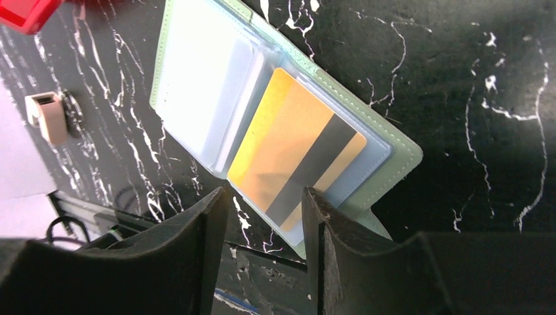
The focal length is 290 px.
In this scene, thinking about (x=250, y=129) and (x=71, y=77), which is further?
(x=71, y=77)

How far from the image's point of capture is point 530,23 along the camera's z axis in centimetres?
8.4

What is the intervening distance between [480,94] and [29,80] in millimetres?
508

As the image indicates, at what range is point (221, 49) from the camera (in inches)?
5.70

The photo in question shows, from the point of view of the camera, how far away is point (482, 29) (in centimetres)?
9.0

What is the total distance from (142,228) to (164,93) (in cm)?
21.5

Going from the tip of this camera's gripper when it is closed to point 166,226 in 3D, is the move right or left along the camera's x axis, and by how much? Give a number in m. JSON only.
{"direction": "left", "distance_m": 0.028}

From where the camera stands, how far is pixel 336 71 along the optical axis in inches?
4.91

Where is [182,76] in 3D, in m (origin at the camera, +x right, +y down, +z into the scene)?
(-0.058, -0.051, 0.171)

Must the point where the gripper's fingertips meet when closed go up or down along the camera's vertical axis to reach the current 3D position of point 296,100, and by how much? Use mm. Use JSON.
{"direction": "up", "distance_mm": 45}

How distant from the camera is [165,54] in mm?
175

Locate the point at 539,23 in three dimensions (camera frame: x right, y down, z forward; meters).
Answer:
(0.077, -0.040, 0.083)

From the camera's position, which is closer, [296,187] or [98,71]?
[296,187]

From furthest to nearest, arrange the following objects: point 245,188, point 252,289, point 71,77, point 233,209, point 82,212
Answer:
point 82,212 → point 71,77 → point 252,289 → point 233,209 → point 245,188

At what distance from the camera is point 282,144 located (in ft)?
0.486

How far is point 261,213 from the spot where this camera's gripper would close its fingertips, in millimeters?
37

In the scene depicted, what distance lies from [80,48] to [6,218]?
43.4cm

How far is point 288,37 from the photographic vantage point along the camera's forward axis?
132 mm

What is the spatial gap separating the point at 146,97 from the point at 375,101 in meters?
0.182

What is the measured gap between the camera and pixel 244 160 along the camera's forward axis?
0.560 feet

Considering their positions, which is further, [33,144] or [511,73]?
[33,144]

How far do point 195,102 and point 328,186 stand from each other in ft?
0.307

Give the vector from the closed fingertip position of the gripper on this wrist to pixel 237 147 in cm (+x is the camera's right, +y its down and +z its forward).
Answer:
(-1.7, -2.5, 2.0)

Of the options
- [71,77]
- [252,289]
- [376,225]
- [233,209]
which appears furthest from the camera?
[71,77]

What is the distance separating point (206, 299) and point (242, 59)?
0.351ft

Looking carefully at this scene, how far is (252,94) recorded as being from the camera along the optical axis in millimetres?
146

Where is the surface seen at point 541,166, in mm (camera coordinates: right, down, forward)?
(88, 2, 94)
